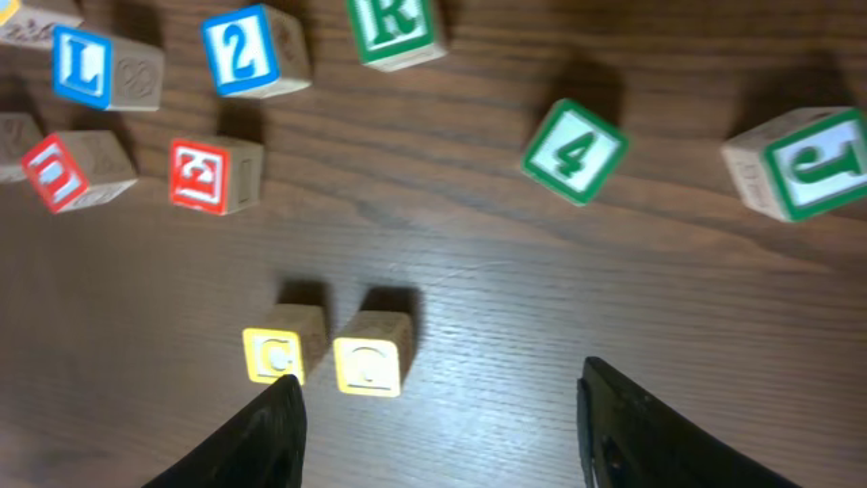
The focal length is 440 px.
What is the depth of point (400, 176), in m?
0.209
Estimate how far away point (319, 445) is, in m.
0.264
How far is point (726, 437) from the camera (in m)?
0.211
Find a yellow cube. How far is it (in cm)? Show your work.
Pixel: (374, 340)
Endpoints: (373, 312), (373, 395)
Apparent size = 395 − 312 = 83 px
Actual size ≈ 3.9 cm
Distance from the camera = focal length × actual size / apparent size = 440 × 3.9 / 83 = 20.7 cm
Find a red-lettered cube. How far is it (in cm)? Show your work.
Pixel: (76, 167)
Endpoints: (55, 133), (102, 203)
Apparent size = √((102 − 55)² + (203 − 133)²) = 84 px
Actual size ≈ 4.1 cm
Distance from the camera = focal length × actual size / apparent size = 440 × 4.1 / 84 = 21.5 cm
